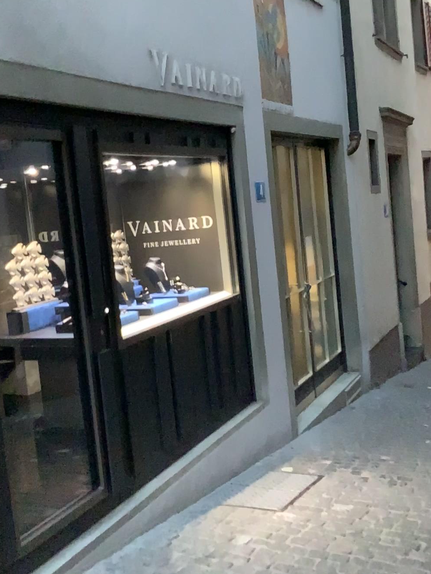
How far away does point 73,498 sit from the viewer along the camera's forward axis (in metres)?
3.42

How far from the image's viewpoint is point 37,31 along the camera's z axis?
3.14m

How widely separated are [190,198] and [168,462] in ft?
5.47

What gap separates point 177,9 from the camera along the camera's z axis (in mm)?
4369

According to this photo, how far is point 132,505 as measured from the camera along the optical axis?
376 centimetres

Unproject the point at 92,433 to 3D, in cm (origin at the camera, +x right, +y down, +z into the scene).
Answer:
(-62, 74, 356)

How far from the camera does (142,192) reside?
405 cm

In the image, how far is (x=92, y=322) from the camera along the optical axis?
3.66 m

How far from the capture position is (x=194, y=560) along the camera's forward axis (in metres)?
3.37

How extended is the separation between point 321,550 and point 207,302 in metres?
1.70

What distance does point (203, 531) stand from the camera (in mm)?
3735

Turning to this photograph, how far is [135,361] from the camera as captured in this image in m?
3.98

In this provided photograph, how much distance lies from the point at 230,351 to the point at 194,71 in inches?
76.9

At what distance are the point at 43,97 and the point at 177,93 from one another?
1.30 m

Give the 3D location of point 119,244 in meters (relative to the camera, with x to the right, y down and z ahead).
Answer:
(-0.52, -0.23, 3.78)

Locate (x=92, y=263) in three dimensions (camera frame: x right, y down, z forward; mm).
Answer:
(-646, -123, 3660)
